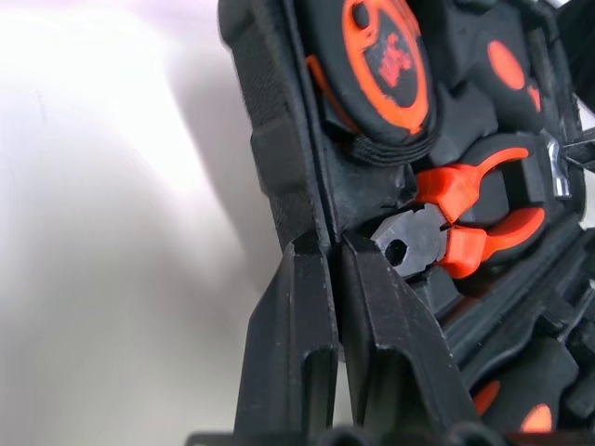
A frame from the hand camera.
> Depth-wise, how much farther is the surface at (565, 114) than the surface at (447, 74)? Answer in inches. Number only.
2.3
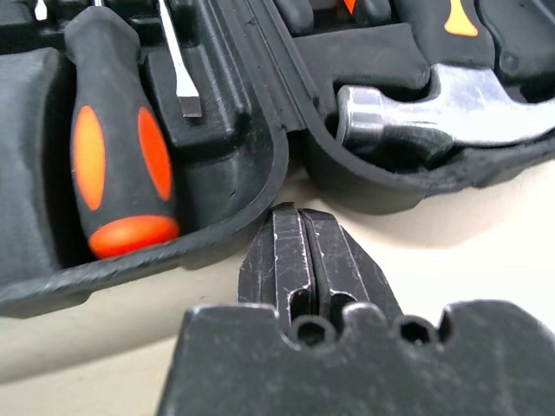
> Depth-wise, how much farther is the surface at (494, 139) than the surface at (277, 168)? Answer in inches. Number only.
1.1
